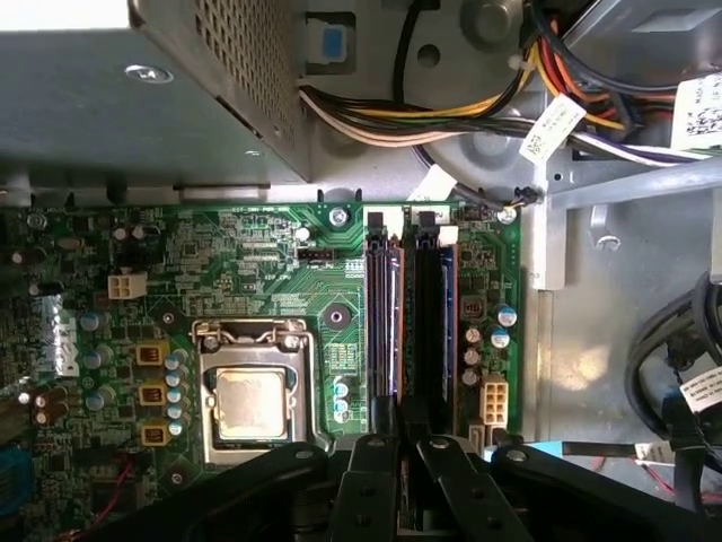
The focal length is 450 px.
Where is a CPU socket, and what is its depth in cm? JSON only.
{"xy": [256, 361], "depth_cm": 19.5}
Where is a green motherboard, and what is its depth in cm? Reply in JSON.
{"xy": [184, 339], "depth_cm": 19.8}
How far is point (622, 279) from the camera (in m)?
0.21
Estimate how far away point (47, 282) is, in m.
0.20
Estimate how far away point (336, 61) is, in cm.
19.5
